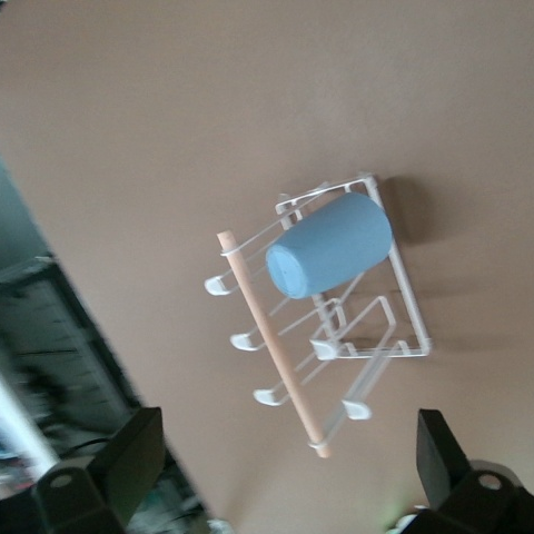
- What is the Euclidean distance from the gripper fingertips to the cup holder at x=325, y=323? In centimeters, please. A rough figure will do.
- 42 cm
